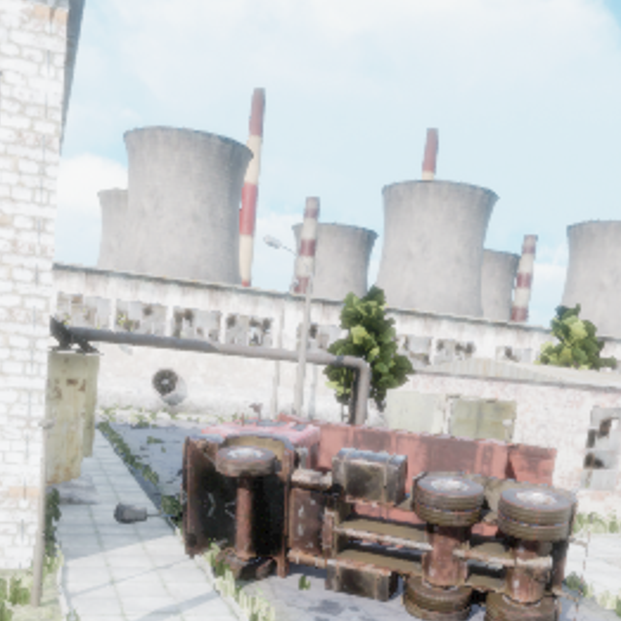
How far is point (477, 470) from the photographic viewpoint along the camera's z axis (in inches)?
777

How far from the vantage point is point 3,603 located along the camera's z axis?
1146cm

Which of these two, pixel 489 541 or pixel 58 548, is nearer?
pixel 489 541

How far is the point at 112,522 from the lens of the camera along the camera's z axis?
1942 cm

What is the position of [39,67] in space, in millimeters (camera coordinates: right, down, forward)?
(-5093, -4303, 15214)

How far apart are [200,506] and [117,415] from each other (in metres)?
35.1

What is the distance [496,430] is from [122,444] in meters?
16.3

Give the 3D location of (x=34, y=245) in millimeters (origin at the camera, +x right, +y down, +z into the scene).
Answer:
(-5336, -1099, 14982)

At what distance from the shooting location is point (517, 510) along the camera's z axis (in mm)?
13293

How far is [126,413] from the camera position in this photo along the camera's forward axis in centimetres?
5355

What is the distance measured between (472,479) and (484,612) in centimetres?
284

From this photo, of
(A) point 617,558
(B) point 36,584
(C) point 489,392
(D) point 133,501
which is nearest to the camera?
(B) point 36,584

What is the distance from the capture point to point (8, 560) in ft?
47.3

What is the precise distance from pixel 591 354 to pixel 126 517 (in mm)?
36068

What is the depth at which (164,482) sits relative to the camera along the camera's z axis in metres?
26.6

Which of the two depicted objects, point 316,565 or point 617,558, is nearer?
point 316,565

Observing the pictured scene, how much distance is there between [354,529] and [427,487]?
2.02 meters

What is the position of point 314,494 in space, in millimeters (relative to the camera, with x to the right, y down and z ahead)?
(69, 3927, 15439)

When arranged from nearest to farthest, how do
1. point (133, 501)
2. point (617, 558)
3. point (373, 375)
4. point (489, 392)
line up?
point (617, 558)
point (133, 501)
point (489, 392)
point (373, 375)

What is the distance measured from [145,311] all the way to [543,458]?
58.0 metres

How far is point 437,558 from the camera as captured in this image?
14316mm

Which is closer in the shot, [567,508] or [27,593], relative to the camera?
[27,593]

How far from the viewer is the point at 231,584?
542 inches
